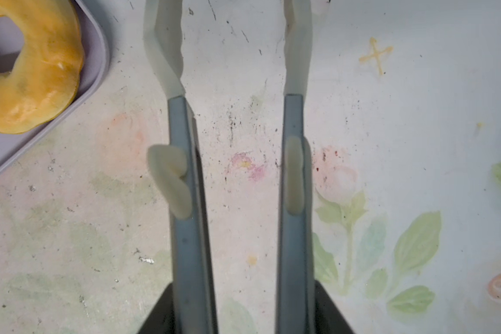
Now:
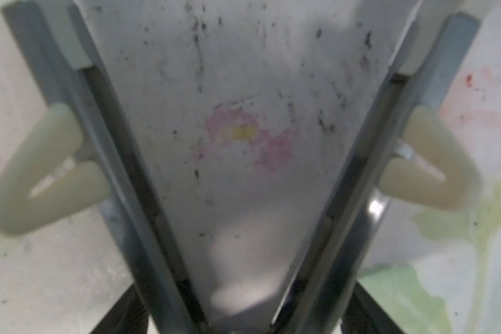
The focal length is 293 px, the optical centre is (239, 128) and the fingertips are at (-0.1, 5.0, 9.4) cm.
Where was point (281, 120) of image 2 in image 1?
[260, 161]
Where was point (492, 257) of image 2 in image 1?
[354, 235]
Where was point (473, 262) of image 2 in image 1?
[345, 236]
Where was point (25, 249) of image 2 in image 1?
[153, 202]
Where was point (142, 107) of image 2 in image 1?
[208, 150]
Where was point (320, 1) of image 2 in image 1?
[276, 119]
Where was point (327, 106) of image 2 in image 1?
[278, 157]
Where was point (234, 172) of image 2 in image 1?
[240, 180]
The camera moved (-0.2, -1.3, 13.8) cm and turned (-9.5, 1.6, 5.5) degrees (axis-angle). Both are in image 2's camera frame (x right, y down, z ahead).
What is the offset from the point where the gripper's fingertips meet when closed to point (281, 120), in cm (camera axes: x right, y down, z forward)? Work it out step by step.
In image 1: (260, 161)
Lens distortion: small
With the camera's turn undone = (260, 161) rotated by (9.5, -1.6, -5.5) degrees = (252, 111)
Disparity in x = 252 - 281 = -29 px
Pixels from centre = 252 - 239 = 13 px
Depth = (focal length × move right - pixels from centre × move ahead) / disparity = (293 × (-0.2) - 13 × 13.8) / (-29) = (-58.6 - 179.4) / (-29) = -238 / (-29) = 8.2 cm
Right of the camera = (x - centre x) × depth / focal length = (281 - 239) × 8.2 / 293 = 1.2 cm
Down from the camera = (y - centre y) × depth / focal length = (120 - 128) × 8.2 / 293 = -0.2 cm
Offset = (right, down, depth) - fingertips = (1.2, -0.2, 8.2) - (-0.1, 5.0, 9.4) = (1.3, -5.2, -1.2) cm
Between the fingers? no
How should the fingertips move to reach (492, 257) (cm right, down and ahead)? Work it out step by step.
In image 1: (354, 235)
Lens distortion: small
With the camera's turn undone = (354, 235) rotated by (9.5, -1.6, -5.5) degrees = (347, 172)
Disparity in x = 347 - 492 = -145 px
Pixels from centre = 347 - 239 = 108 px
Depth = (focal length × move right - pixels from centre × move ahead) / disparity = (293 × (-0.2) - 108 × 13.8) / (-145) = (-58.6 - 1490.4) / (-145) = -1549 / (-145) = 10.7 cm
Right of the camera ≈ 9.2 cm
Down from the camera ≈ 4.4 cm
Offset = (right, down, depth) - fingertips = (9.2, 4.4, 10.7) - (-0.1, 5.0, 9.4) = (9.3, -0.6, 1.3) cm
Between the fingers? no
